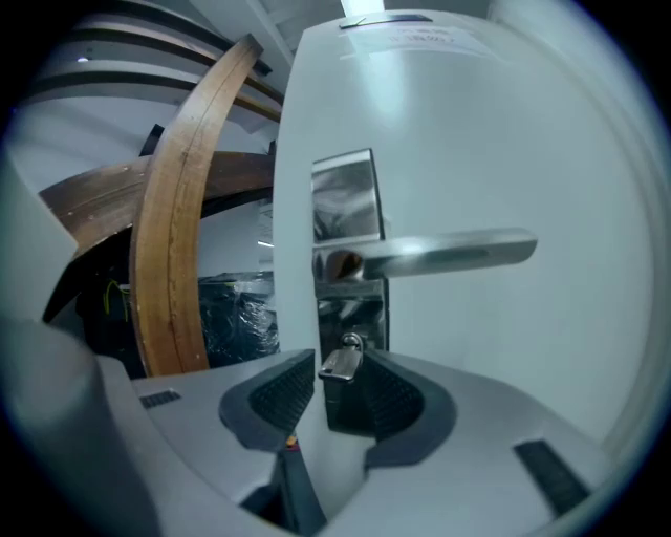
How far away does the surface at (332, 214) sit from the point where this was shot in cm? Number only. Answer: 13.7
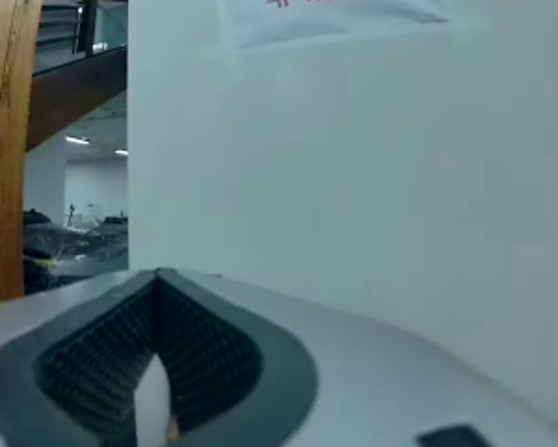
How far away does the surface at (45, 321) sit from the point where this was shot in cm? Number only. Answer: 6.3
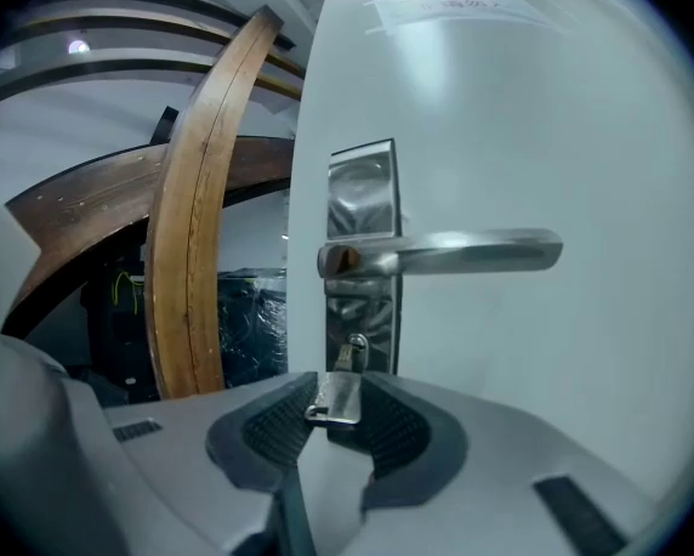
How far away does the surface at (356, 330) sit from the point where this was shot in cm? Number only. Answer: 15.4
